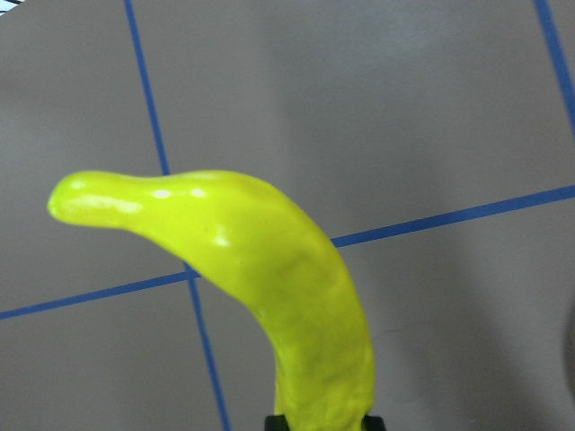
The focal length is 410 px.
what is distance between the spot at column 443, row 14 and the spot at column 326, row 20
[metres] Reply in plain English.
About 0.109 metres.

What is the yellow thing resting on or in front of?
A grey surface with blue lines

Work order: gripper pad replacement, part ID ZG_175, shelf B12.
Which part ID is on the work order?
The part ID is ZG_175.

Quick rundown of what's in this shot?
A bright yellow, curved banana-shaped object sits in front of a grey surface marked with blue lines.

What is the distance between the banana at column 296, row 279 and the spot at column 318, row 57, measured point to point? [metres] Reply in plain English.
~0.343 metres

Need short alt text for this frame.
Yellow banana over blue-lined grey surface

Find the distance between the spot at column 305, row 108 and the spot at column 327, row 61. [metres] Reply in plain English.
I get 0.050 metres.

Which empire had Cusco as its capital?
Cusco was the capital of the Inca Empire.

How much depth separates the banana at column 296, row 279 from the spot at column 326, row 20? [metres] Reply in plain English.
0.289 metres behind.

